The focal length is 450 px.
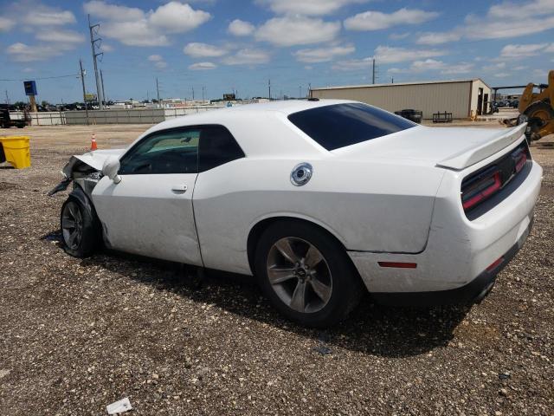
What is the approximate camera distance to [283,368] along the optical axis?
110 inches

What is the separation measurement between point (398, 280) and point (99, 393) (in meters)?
1.90

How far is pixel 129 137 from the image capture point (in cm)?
2600

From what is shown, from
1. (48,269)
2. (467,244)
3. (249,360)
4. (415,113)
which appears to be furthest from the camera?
(415,113)

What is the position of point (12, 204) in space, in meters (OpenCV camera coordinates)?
(-4.49, -0.05, 7.67)

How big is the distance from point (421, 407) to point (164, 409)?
1.40m

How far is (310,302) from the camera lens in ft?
10.5

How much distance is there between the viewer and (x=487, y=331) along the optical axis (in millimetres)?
3094

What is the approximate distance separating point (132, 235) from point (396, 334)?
2483mm

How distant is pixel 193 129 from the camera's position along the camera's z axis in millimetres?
3754

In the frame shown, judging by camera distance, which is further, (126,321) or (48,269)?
(48,269)

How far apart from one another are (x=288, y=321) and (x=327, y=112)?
65.7 inches

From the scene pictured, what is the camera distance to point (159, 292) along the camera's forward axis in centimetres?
400

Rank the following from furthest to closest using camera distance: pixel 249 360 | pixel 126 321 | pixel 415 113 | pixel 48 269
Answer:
pixel 415 113 > pixel 48 269 > pixel 126 321 > pixel 249 360

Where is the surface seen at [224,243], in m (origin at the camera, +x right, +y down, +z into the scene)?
(-0.40, 0.27, 3.41)

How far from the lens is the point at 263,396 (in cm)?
257

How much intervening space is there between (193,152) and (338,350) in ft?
6.36

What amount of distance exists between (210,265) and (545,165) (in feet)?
32.1

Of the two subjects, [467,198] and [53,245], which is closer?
[467,198]

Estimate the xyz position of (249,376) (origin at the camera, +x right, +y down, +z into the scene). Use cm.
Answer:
(-17, 103, 275)

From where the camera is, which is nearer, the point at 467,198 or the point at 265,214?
the point at 467,198

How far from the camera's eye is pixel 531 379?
2.57 m

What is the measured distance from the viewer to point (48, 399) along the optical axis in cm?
264
